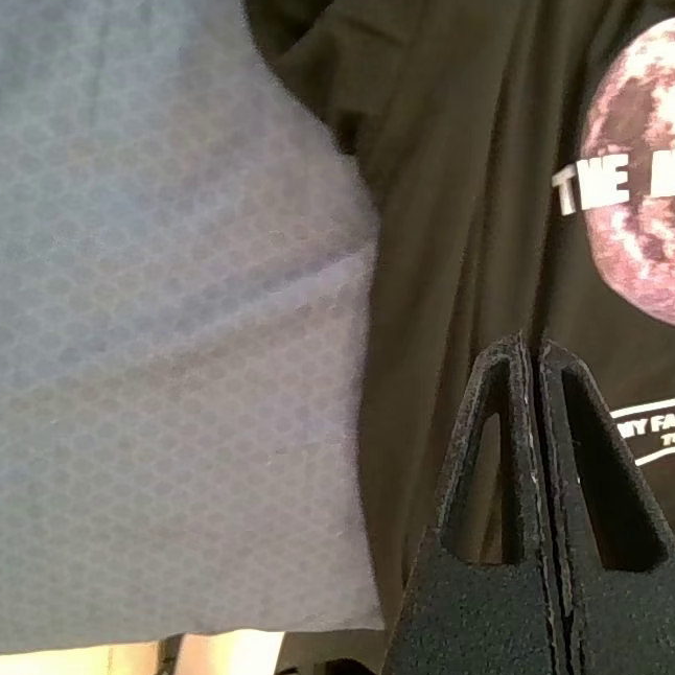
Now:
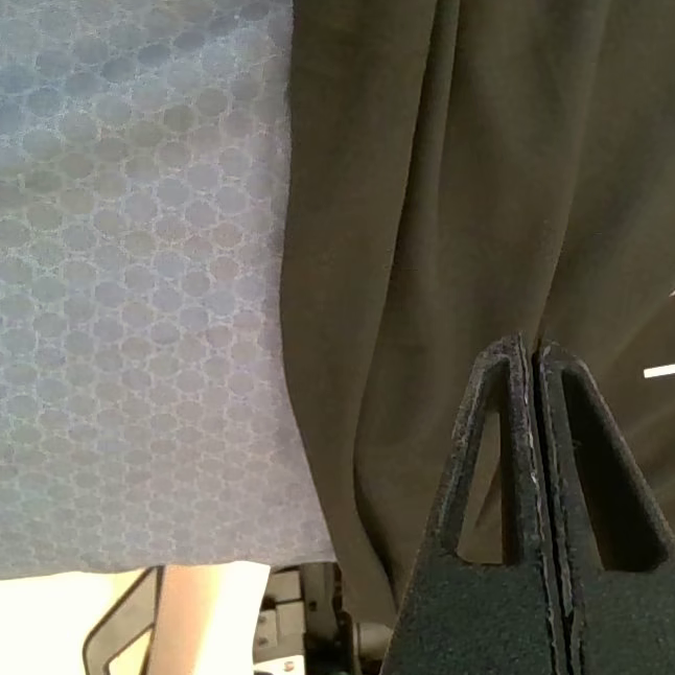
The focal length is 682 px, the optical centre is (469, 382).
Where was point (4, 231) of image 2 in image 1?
[192, 382]
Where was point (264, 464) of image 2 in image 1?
[334, 541]
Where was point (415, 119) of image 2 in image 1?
[450, 310]
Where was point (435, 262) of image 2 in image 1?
[461, 397]
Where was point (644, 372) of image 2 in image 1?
hidden
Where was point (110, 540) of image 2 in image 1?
[215, 603]
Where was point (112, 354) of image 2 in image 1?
[244, 461]
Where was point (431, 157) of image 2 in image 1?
[459, 332]
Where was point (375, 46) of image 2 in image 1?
[427, 269]
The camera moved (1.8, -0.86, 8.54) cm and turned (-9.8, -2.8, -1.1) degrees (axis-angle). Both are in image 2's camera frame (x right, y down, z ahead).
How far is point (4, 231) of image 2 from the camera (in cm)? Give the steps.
Same point in image 1: (192, 382)
Lens distortion: small
Without the rotation = (192, 382) rotated by (9.8, 2.8, 1.1) degrees = (227, 260)
Parallax in x = 227 - 4 = 223 px
Pixels from centre = 227 - 469 = -242 px
Depth = (focal length * move right - pixels from centre * move ahead) / parallax = (682 * 1.8 - (-242) * 8.54) / 223 = (1227.6 - (-2066.68)) / 223 = 3294.28 / 223 = 14.8 cm
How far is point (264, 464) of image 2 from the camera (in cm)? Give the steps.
Same point in image 1: (334, 541)
Lens distortion: small
Without the rotation = (334, 541) rotated by (9.8, 2.8, 1.1) degrees = (369, 419)
Parallax in x = 369 - 264 = 105 px
Pixels from centre = 369 - 469 = -100 px
Depth = (focal length * move right - pixels from centre * move ahead) / parallax = (682 * 1.8 - (-100) * 8.54) / 105 = (1227.6 - (-854)) / 105 = 2081.6 / 105 = 19.8 cm
